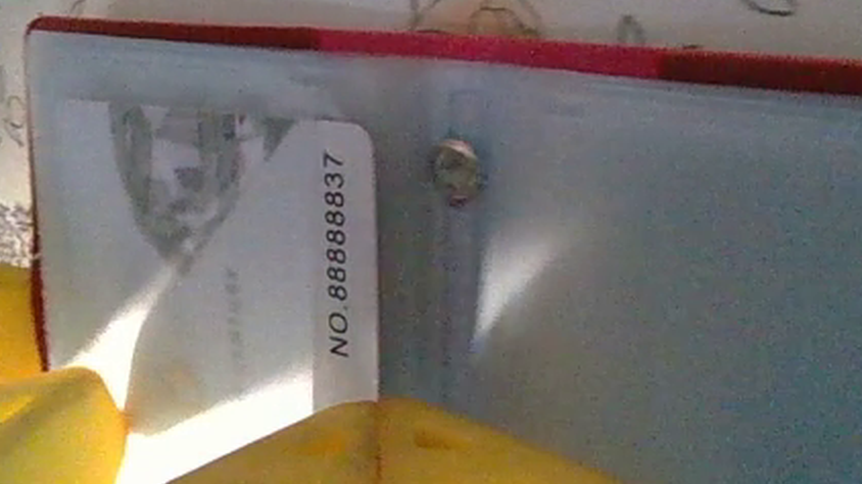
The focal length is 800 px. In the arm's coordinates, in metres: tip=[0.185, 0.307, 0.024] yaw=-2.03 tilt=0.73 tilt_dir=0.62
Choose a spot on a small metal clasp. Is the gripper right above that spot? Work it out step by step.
Small metal clasp: at (460, 166)
Going straight down, the gripper lands at: (425, 412)
Offset right in the picture ≈ 0.008 m
Offset up in the picture ≈ 0.033 m
Picture right, in the arm's axes = (cos(yaw), sin(yaw)) = (cos(-2.03), sin(-2.03)) = (-0.443, -0.896)
Picture up, in the arm's axes = (-sin(yaw), cos(yaw)) = (0.896, -0.443)
Move = offset right * picture right + offset up * picture up = 0.008 * (-0.443, -0.896) + 0.033 * (0.896, -0.443) = (0.026, -0.022) m
Goal = tip + move = (0.185, 0.307) + (0.026, -0.022) = (0.211, 0.285) m
Length of the move = sqrt(0.026^2 + (-0.022)^2) = 0.034 m
Lined up (within 0.02 m)? 0.034 >= 0.02, so no
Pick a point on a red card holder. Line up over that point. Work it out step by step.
Red card holder: at (628, 305)
Going straight down, the gripper lands at: (425, 412)
Offset right in the picture ≈ 0.026 m
Offset up in the picture ≈ 0.019 m
Picture right, in the arm's axes = (cos(yaw), sin(yaw)) = (cos(-2.03), sin(-2.03)) = (-0.443, -0.896)
Picture up, in the arm's axes = (-sin(yaw), cos(yaw)) = (0.896, -0.443)
Move = offset right * picture right + offset up * picture up = 0.026 * (-0.443, -0.896) + 0.019 * (0.896, -0.443) = (0.006, -0.032) m
Goal = tip + move = (0.185, 0.307) + (0.006, -0.032) = (0.191, 0.275) m
Length of the move = sqrt(0.006^2 + (-0.032)^2) = 0.033 m
Already lined up (within 0.02 m)? 0.033 >= 0.02, so no
